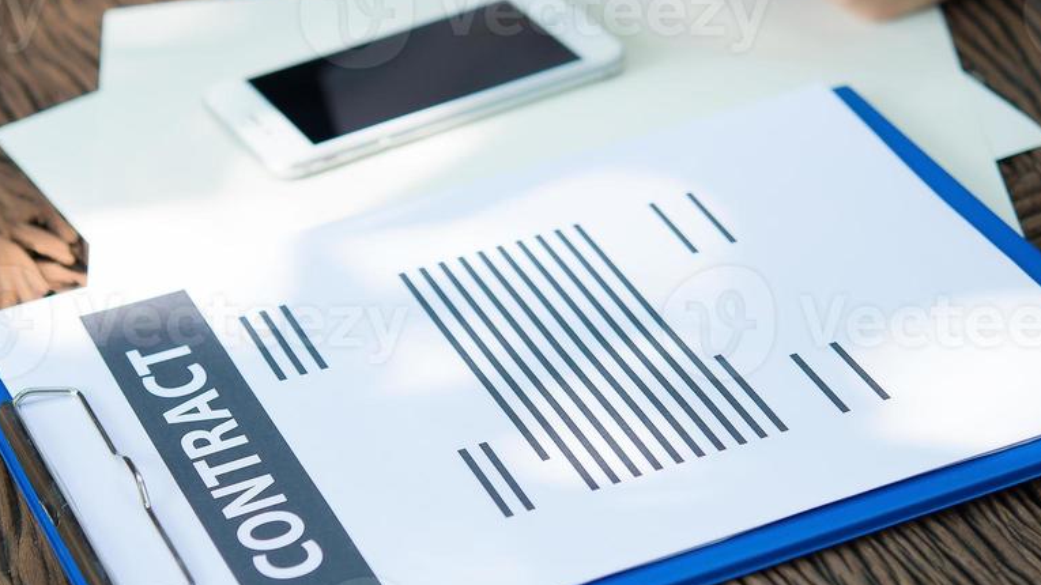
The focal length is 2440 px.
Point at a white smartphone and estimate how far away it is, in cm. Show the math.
Location: (414, 82)
Endpoints: (226, 125), (614, 38)
Span in pixels = sqrt((614 - 226)**2 + (125 - 38)**2) = 398 px
Real span ~ 12.7 cm
Depth = focal length * real span / span in pixels = 2440 * 12.7 / 398 = 77.9 cm
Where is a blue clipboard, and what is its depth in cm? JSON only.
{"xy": [644, 577], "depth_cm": 60.4}
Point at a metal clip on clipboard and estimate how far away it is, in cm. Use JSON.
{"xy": [68, 516], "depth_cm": 62.2}
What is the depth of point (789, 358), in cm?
65.4
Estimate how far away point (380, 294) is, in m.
0.683
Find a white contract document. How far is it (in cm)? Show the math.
Location: (532, 385)
Endpoints: (60, 482), (1028, 282)
Span in pixels = sqrt((1028 - 60)**2 + (482 - 282)**2) = 988 px
Real span ~ 26.4 cm
Depth = focal length * real span / span in pixels = 2440 * 26.4 / 988 = 65.2 cm
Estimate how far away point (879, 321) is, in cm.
66.2
